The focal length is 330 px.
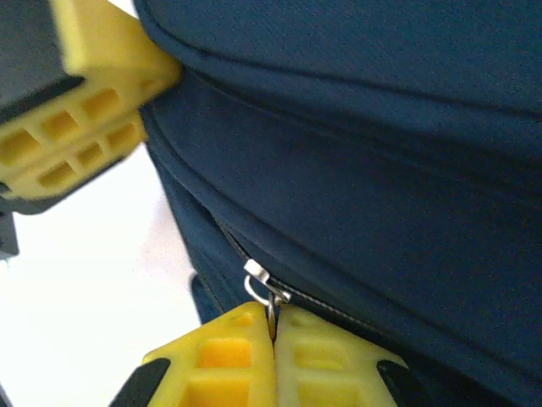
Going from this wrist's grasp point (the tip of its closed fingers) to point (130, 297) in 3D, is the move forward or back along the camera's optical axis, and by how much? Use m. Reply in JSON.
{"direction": "forward", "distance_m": 0.147}

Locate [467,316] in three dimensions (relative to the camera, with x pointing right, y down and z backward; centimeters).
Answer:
(3.7, 2.1, -6.1)

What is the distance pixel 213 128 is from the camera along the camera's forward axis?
95 millimetres

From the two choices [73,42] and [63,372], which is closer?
[73,42]

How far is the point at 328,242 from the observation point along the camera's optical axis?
72mm

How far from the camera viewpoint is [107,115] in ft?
0.314

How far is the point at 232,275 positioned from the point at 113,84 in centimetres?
6.6

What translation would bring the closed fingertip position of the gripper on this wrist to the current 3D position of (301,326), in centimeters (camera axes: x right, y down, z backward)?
(0.6, -0.4, 1.4)

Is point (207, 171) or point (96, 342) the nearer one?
point (207, 171)

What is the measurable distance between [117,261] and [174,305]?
64 mm

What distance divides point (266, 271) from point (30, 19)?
0.085 metres

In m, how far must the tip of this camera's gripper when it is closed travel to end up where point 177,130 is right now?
0.065

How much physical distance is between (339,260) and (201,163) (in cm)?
4.8

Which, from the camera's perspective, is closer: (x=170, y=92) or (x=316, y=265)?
(x=316, y=265)

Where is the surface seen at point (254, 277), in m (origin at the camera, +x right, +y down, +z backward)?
(-0.004, 0.021, -0.096)

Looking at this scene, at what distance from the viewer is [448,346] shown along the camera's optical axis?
0.203ft

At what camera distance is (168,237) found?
0.739ft

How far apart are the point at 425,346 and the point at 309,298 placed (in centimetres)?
2.7

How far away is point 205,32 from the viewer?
7.7 centimetres

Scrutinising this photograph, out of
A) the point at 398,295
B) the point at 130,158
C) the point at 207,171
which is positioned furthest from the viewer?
the point at 130,158

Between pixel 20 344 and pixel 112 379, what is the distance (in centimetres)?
13.3

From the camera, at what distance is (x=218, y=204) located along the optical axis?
89mm

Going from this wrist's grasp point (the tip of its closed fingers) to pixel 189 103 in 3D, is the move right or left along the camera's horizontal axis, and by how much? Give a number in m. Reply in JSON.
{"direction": "left", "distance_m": 0.026}

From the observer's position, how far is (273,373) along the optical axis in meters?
0.060

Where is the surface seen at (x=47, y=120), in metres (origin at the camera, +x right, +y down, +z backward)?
(-0.057, -0.021, -0.085)

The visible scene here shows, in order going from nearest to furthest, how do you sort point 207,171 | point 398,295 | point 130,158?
point 398,295
point 207,171
point 130,158

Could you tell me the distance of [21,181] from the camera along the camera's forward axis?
93 mm
